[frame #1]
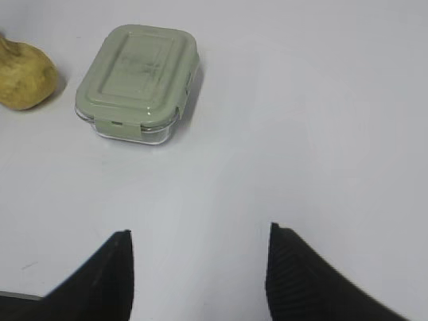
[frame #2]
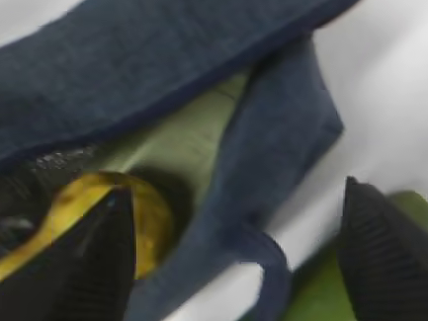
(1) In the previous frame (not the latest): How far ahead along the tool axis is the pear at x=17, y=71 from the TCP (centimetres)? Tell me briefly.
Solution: 31.9 cm more.
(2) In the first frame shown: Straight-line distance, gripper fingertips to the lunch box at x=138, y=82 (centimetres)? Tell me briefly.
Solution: roughly 29.8 cm
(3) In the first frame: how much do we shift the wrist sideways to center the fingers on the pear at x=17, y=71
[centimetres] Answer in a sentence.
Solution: It's 18.4 cm left.
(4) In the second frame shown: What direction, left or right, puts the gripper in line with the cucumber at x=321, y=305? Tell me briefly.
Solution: Right, that's it.
